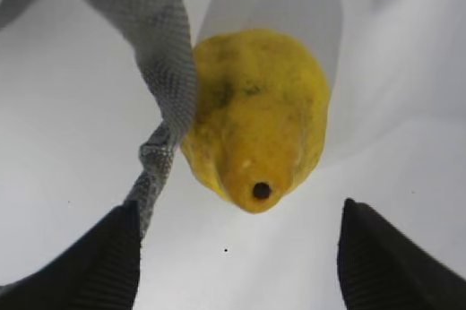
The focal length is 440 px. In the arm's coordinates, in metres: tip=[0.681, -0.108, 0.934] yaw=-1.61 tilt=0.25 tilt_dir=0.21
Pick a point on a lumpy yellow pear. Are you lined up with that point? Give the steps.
Lumpy yellow pear: at (253, 144)
Spot straight below the gripper: (240, 208)
Offset right in the picture: about 0.004 m
Offset up in the picture: about 0.020 m
Picture right, in the arm's axes = (cos(yaw), sin(yaw)) = (cos(-1.61), sin(-1.61)) = (-0.039, -0.999)
Picture up, in the arm's axes = (-sin(yaw), cos(yaw)) = (0.999, -0.039)
Move = offset right * picture right + offset up * picture up = 0.004 * (-0.039, -0.999) + 0.020 * (0.999, -0.039) = (0.020, -0.005) m
New position = tip + move = (0.681, -0.108) + (0.020, -0.005) = (0.701, -0.113) m
Length of the move = sqrt(0.020^2 + (-0.005)^2) = 0.021 m
Lined up (within 0.02 m)? 0.021 >= 0.02, so no
